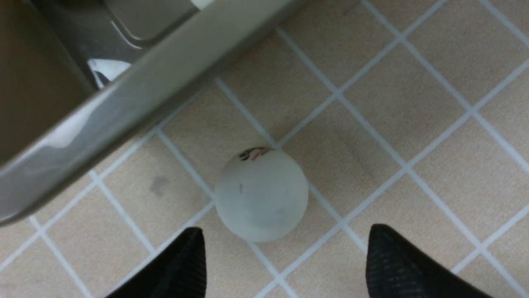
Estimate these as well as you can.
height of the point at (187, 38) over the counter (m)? Approximately 0.091 metres
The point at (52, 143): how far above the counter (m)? Approximately 0.092 metres
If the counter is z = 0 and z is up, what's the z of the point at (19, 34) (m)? Approximately 0.021 metres
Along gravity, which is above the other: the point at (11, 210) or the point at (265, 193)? The point at (11, 210)
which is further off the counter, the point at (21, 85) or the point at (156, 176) The point at (21, 85)
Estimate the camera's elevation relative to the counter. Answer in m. Approximately 0.183 metres
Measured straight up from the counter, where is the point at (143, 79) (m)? Approximately 0.091 metres
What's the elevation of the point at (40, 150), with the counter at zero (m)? Approximately 0.092 metres
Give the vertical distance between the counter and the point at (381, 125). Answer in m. Approximately 0.000 metres
